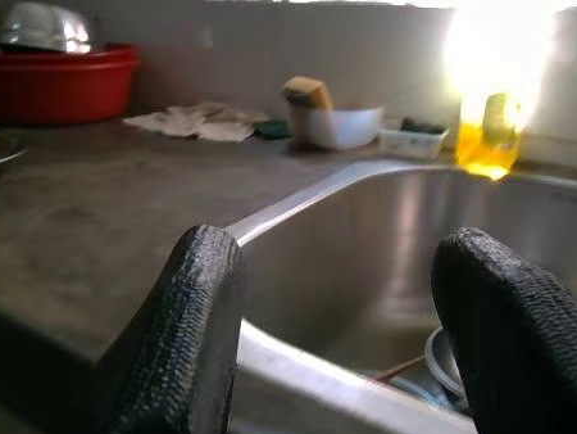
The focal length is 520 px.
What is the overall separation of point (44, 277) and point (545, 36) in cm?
61.0

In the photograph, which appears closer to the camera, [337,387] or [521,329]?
[521,329]

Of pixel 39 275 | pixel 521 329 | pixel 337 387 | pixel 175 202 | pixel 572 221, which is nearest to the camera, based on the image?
pixel 521 329

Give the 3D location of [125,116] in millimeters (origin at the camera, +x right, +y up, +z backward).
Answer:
(-285, 176, -908)

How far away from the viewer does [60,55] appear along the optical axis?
77.0cm

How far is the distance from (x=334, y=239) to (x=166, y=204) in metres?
0.178

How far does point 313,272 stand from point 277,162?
6.82 inches

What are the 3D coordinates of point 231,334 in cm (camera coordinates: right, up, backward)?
(-1.0, -2.0, -8.9)

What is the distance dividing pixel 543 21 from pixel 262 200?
1.379 feet

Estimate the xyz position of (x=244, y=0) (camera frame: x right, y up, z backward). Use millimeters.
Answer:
(-72, 354, -842)

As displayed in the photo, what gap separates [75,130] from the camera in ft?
2.632

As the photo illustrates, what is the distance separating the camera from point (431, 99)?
719 millimetres

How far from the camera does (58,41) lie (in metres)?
0.793

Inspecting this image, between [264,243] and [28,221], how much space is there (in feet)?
0.655

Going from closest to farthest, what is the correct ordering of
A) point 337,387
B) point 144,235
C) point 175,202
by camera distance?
point 337,387 → point 144,235 → point 175,202

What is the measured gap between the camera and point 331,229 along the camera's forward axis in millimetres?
543

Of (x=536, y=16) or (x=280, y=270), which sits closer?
(x=280, y=270)

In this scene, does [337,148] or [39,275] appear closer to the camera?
[39,275]

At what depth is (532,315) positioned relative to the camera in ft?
0.230

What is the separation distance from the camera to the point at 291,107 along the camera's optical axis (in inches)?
27.84

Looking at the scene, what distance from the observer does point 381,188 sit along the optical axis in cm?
61.2

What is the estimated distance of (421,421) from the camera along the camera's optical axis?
0.756ft

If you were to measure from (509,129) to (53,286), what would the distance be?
0.520 metres
